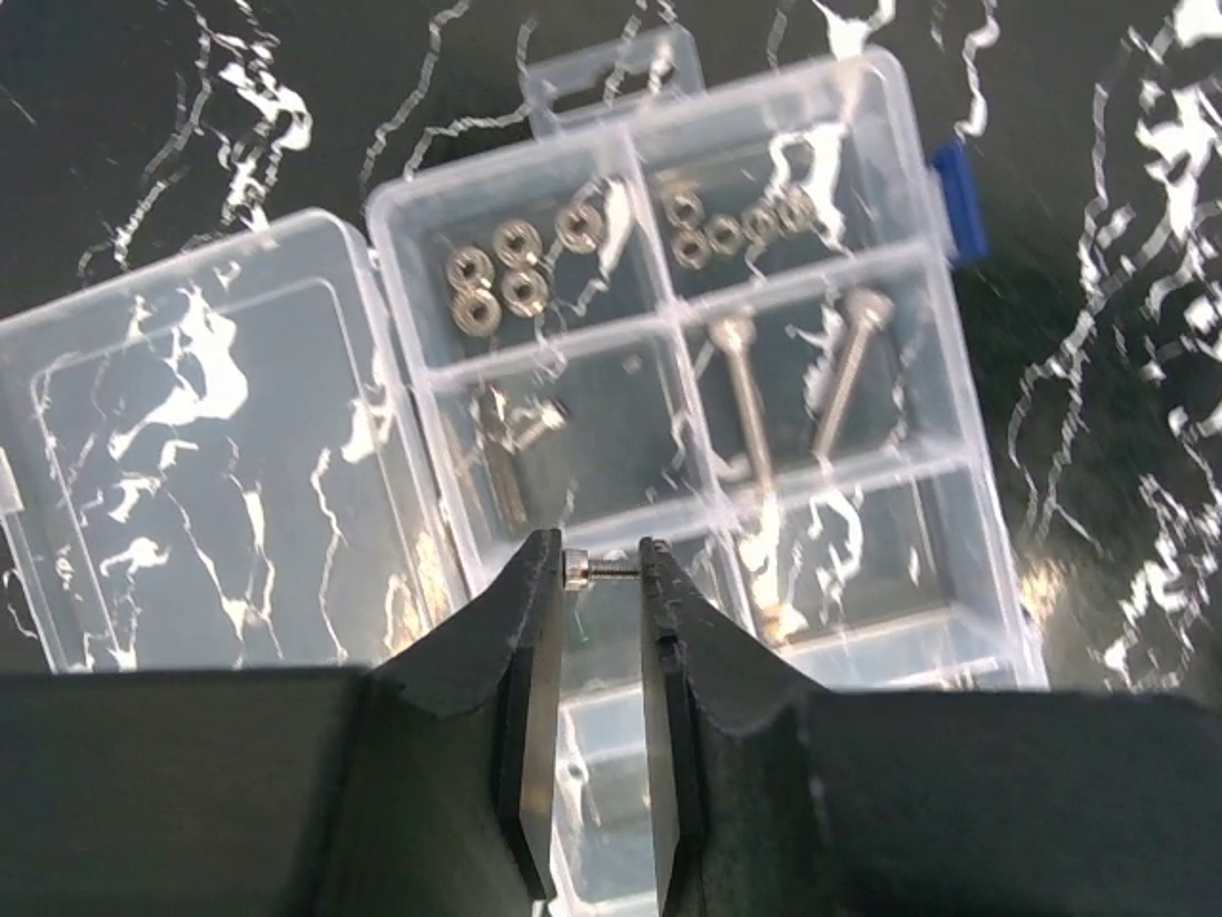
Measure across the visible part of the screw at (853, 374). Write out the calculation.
Physical span ≈ 4.1 cm
Opposite edges: (839, 435), (873, 291)
Span in pixels = sqrt((873 - 839)^2 + (435 - 291)^2) = 148 px
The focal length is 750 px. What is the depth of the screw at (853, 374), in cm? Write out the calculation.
Depth = focal length * physical span / span in pixels = 750 * 4.1 / 148 = 20.8 cm
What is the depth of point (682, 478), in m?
0.221
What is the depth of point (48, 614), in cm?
23.2
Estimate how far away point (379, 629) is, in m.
0.229
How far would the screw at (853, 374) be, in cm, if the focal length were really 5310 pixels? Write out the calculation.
Depth = focal length * physical span / span in pixels = 5310 * 4.1 / 148 = 147.1 cm
